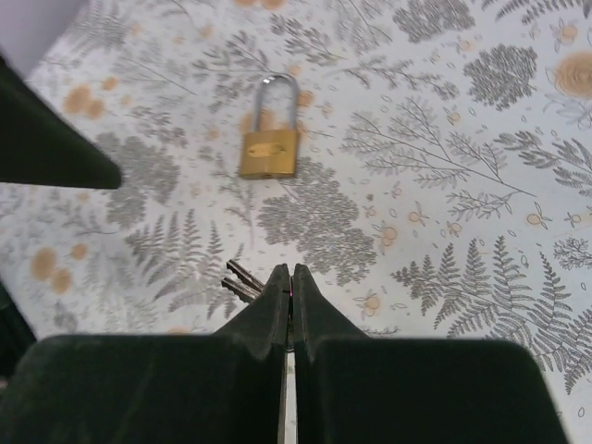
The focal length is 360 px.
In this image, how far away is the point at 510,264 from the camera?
27.5cm

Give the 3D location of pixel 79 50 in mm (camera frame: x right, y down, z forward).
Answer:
(-307, -248, 507)

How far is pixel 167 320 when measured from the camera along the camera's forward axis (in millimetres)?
356

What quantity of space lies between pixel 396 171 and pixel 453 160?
0.157ft

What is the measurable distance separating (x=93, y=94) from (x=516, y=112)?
48.8 cm

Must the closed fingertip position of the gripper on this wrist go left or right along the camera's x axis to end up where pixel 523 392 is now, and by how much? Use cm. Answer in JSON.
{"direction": "right", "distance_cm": 2.1}

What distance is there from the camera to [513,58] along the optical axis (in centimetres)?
31.1

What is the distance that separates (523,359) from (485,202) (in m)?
0.290

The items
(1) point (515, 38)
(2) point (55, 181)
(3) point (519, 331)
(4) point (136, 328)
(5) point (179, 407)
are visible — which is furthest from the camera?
(4) point (136, 328)

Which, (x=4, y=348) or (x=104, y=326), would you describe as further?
(x=4, y=348)

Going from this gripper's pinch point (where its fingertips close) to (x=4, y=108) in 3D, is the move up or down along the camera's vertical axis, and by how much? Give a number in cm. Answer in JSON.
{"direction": "up", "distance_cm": 7.8}

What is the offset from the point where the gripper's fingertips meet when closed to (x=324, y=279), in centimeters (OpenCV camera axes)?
(2.6, 2.8, 16.7)

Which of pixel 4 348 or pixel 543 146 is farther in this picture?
pixel 4 348

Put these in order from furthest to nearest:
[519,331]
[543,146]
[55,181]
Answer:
[543,146] > [519,331] > [55,181]

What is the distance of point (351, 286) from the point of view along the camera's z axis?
1.010 feet

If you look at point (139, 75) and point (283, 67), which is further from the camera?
point (139, 75)

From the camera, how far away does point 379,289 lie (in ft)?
0.986

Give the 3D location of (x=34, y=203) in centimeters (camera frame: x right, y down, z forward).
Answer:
(-33.3, -2.8, 45.8)

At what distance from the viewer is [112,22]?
499mm

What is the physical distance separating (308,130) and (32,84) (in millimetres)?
441

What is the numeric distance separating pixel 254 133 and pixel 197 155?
0.251 ft

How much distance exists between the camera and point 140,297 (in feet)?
1.222

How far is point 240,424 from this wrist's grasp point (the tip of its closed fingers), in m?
0.110

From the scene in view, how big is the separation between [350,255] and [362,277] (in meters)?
0.022

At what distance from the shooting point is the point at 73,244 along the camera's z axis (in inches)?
16.53

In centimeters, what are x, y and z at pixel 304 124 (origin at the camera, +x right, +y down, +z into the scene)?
(0.8, -10.1, 36.1)

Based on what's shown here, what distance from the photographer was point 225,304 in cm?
34.1
